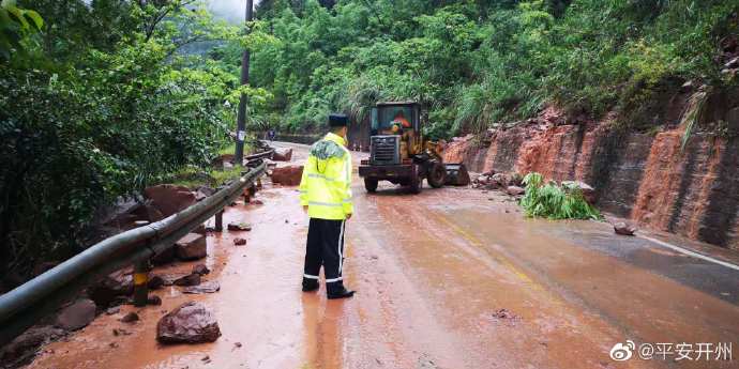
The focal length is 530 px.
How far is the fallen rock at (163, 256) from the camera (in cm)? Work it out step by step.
Edges: (151, 263), (175, 249)
Real size ~ 33.3 cm
Size in pixels = sqrt((175 - 151)**2 + (263 - 249)**2) = 28 px
Distance = focal length * real size / size in pixels = 530 * 33.3 / 28 = 630.3 cm
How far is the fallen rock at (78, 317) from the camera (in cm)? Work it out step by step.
Edges: (56, 326), (94, 302)
Real size ~ 36.8 cm
Size in pixels = sqrt((94 - 56)**2 + (326 - 302)**2) = 45 px
Distance = focal length * real size / size in pixels = 530 * 36.8 / 45 = 433.4 cm
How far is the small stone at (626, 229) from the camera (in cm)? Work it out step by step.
Edges: (612, 226), (636, 229)
Real size ~ 41.6 cm
Size in pixels = sqrt((636 - 612)**2 + (229 - 226)**2) = 24 px
Distance = focal length * real size / size in pixels = 530 * 41.6 / 24 = 918.7 cm
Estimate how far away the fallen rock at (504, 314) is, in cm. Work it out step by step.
Edges: (492, 314), (520, 317)
Real size ~ 25.4 cm
Size in pixels = sqrt((520 - 492)**2 + (317 - 314)**2) = 28 px
Distance = focal length * real size / size in pixels = 530 * 25.4 / 28 = 480.8 cm
